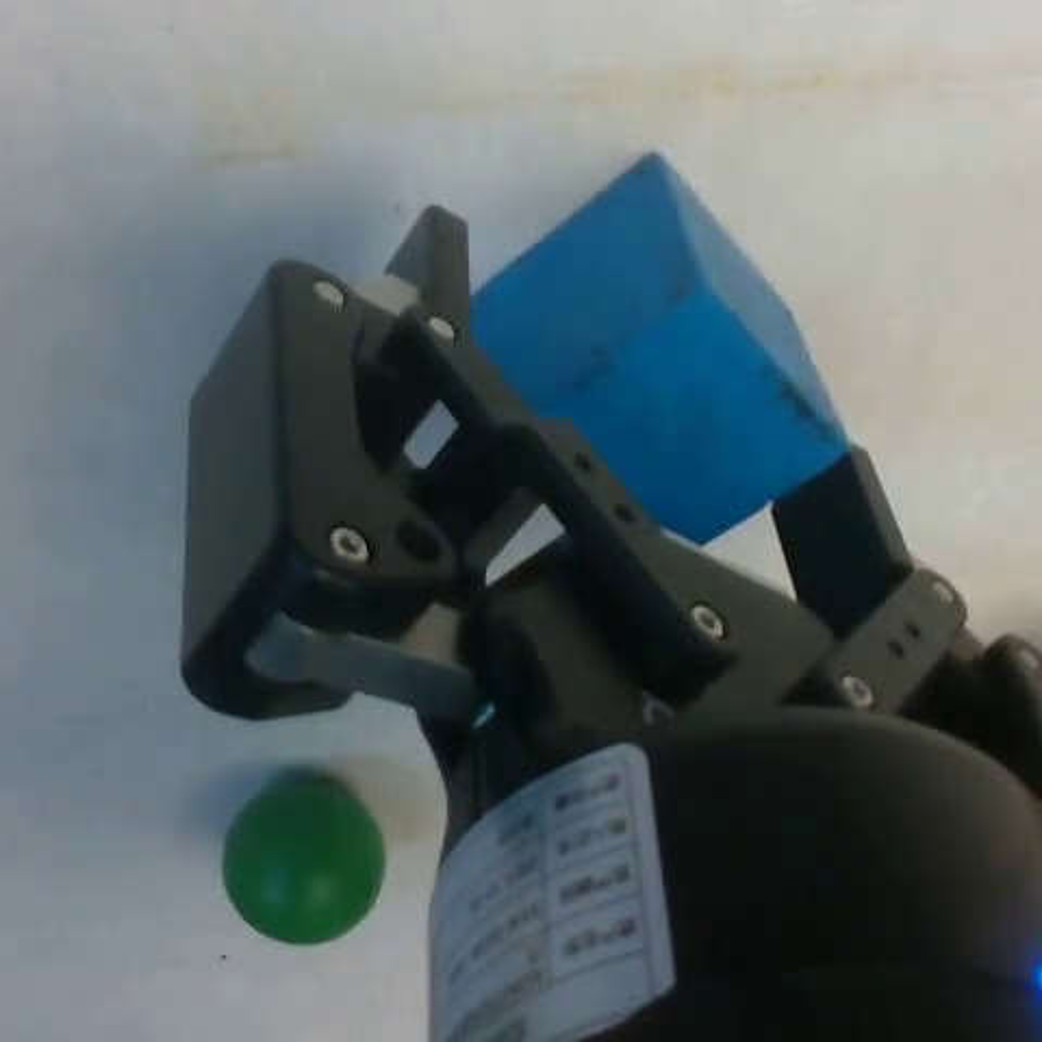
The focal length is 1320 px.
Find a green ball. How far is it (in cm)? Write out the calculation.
Position in the image: (302, 852)
Endpoints: (245, 920), (362, 804)
Size in the image = sqrt((362 - 245)**2 + (920 - 804)**2) = 165 px
True size ~ 4.2 cm
Distance from the camera = focal length * true size / size in the image = 1320 * 4.2 / 165 = 33.6 cm
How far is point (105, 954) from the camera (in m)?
0.418
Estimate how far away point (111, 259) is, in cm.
26.0
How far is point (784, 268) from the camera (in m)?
0.273
